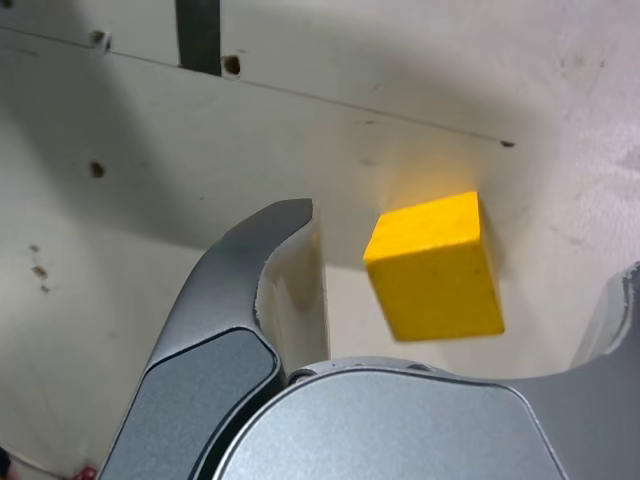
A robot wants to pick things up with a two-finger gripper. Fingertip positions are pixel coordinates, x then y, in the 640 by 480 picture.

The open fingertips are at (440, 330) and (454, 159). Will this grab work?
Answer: Yes

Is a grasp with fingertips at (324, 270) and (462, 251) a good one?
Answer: No

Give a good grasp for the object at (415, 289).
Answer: [[366, 291], [529, 212]]

